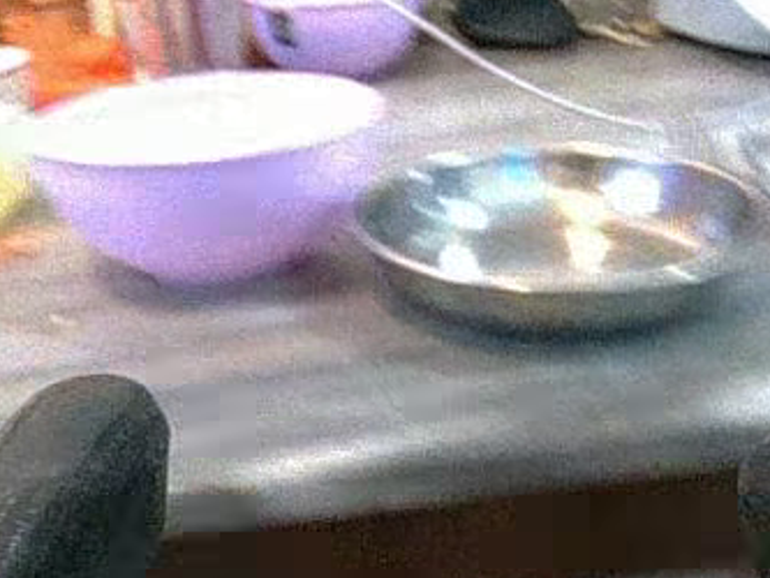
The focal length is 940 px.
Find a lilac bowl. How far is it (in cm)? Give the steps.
Location: (206, 176)
Endpoints: (35, 178), (371, 178)
Apparent size = 371 − 35 = 336 px
Physical size ≈ 12.9 cm
Depth = focal length × physical size / apparent size = 940 × 12.9 / 336 = 36.1 cm
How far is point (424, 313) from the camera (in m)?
0.358
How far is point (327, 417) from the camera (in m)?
0.302
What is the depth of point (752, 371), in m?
0.311
